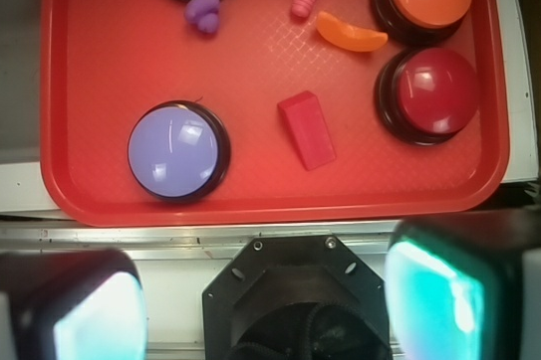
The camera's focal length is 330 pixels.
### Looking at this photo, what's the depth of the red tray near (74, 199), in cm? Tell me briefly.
27.8 cm.

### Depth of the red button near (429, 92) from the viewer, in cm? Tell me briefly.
25.7 cm or so.

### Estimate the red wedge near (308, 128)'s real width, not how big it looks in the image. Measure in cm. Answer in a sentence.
I'd say 3.1 cm.

